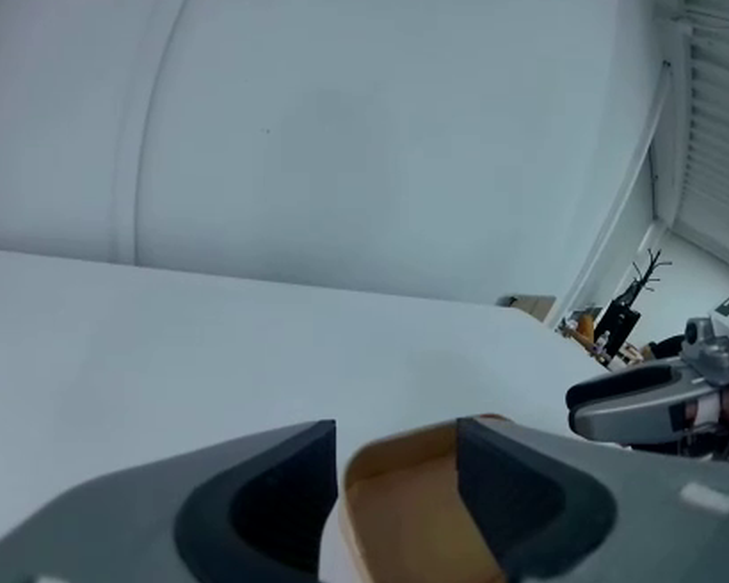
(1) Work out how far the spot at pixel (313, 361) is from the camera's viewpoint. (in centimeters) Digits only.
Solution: 29.1
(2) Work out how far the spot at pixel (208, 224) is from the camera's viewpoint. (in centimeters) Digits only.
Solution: 36.4
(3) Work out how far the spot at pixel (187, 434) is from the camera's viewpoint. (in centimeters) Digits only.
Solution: 17.6
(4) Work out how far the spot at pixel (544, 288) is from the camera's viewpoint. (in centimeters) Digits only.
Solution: 107.3
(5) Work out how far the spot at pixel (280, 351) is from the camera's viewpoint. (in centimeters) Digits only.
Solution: 28.8
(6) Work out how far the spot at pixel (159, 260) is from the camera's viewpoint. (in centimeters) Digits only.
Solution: 35.2
